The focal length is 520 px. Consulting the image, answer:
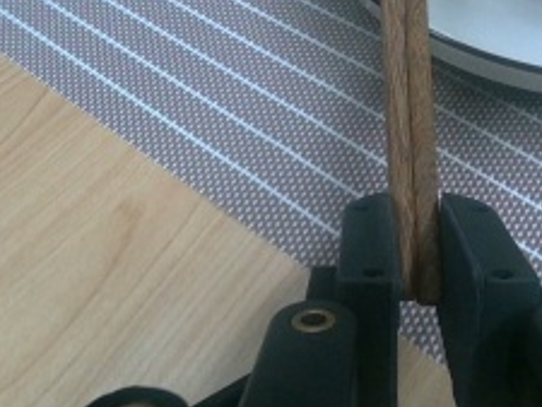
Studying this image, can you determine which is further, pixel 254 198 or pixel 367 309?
pixel 254 198

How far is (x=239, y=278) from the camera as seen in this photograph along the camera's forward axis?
140mm

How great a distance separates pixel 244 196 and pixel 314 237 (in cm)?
2.4

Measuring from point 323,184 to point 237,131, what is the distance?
33 mm

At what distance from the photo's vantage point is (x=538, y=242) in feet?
0.413

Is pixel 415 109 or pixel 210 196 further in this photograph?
pixel 210 196

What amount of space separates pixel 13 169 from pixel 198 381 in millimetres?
90

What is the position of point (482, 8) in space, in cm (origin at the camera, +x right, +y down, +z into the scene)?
(6.6, -6.1, 15.6)

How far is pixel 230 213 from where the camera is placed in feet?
0.488

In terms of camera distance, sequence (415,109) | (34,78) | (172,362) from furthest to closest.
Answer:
(34,78) → (172,362) → (415,109)

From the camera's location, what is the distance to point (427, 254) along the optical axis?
0.314 feet

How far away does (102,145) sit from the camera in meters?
0.170

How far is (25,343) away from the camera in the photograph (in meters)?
0.143

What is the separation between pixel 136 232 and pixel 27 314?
0.034 m

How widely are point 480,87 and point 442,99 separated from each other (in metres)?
0.013

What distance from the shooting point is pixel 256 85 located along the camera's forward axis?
16.9 cm

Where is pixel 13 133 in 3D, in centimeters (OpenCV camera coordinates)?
(-7.8, -2.1, 17.8)

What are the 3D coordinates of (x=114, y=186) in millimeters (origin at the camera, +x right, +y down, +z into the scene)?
(-44, -5, 161)

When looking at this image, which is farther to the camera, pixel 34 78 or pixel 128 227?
pixel 34 78

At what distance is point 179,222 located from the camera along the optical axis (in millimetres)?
151

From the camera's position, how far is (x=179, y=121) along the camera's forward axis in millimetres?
168

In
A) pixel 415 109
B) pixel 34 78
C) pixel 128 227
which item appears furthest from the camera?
pixel 34 78

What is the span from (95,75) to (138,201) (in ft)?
0.172
